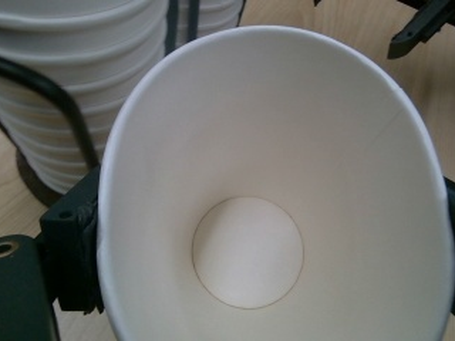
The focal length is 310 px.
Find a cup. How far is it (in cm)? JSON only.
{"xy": [266, 206], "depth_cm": 16.3}
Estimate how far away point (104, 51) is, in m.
0.110
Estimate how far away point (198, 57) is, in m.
0.086
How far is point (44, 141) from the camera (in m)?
0.144
